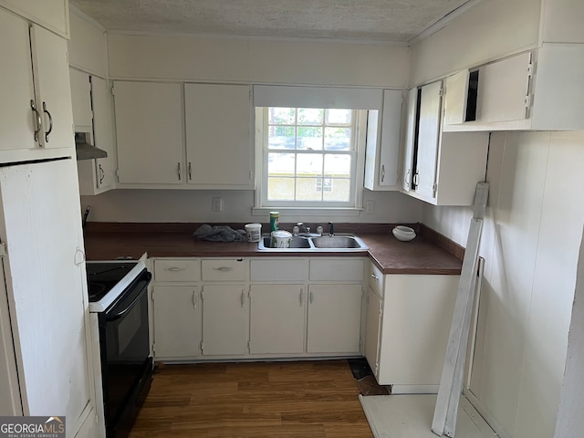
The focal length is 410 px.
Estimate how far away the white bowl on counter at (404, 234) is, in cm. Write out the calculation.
Endpoints: (392, 233), (416, 233)
True size ≈ 18.6 cm
Apparent size = 416 - 392 = 24 px
Distance = focal length * true size / apparent size = 410 * 18.6 / 24 = 317.8 cm
